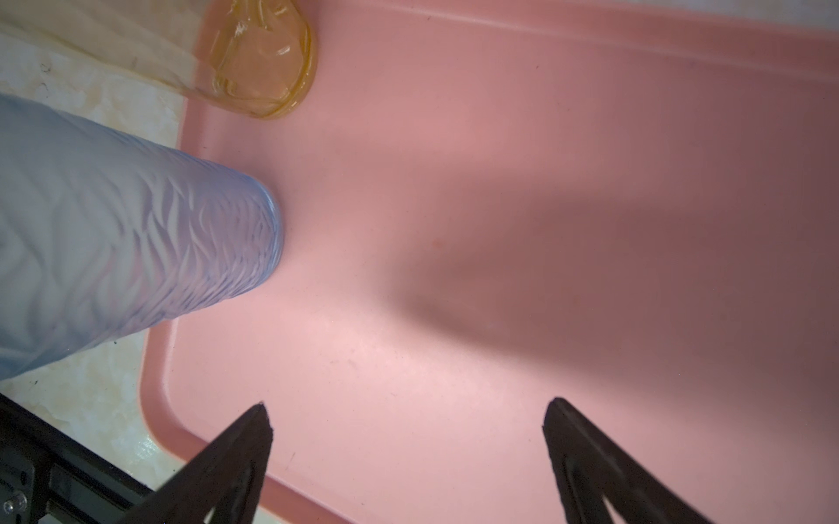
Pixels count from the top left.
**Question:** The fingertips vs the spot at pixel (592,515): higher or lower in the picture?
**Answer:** higher

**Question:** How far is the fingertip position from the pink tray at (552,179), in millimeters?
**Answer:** 111mm

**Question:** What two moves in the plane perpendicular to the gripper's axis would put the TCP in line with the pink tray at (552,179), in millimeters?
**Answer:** right by 67mm, then up by 54mm

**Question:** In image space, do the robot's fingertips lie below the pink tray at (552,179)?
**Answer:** yes

